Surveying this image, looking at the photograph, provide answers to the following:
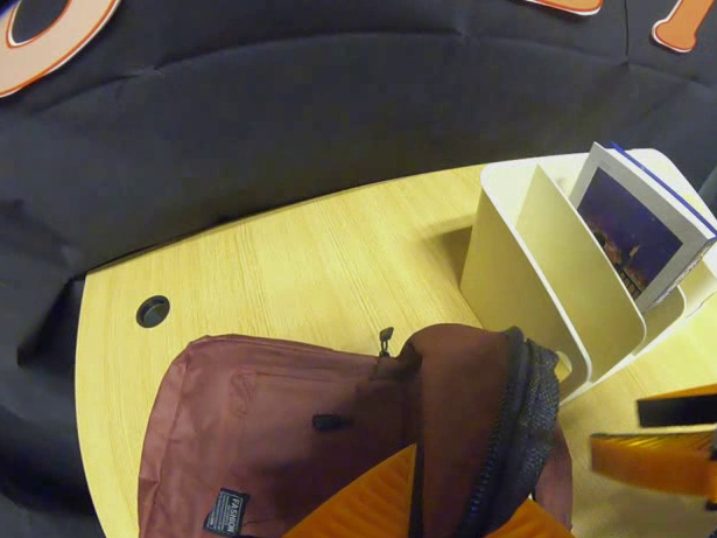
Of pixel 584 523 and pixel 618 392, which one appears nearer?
pixel 584 523

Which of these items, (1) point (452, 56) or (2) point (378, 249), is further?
(2) point (378, 249)

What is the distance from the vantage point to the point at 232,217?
0.571 metres

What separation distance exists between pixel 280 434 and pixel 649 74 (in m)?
0.745

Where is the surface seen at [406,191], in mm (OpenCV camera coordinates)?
(77, -149, 617)

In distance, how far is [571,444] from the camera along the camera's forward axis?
325 millimetres

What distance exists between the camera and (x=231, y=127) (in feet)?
1.296

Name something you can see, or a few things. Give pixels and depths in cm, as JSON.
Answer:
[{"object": "wooden table", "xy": [308, 263], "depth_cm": 52.5}, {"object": "maroon schoolbag", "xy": [283, 439], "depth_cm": 29.3}]

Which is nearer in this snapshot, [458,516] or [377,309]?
[458,516]

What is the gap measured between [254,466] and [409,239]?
0.400 metres

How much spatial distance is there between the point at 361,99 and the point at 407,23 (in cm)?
12.5

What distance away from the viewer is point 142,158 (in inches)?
14.99

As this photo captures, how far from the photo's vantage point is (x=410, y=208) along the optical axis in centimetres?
59.0

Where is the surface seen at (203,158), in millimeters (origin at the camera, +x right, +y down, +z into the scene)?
(-197, -159, 422)

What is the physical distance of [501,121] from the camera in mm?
523

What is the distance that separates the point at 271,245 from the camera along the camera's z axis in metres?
0.551

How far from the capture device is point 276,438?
29.3 centimetres

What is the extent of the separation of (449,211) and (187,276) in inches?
16.75
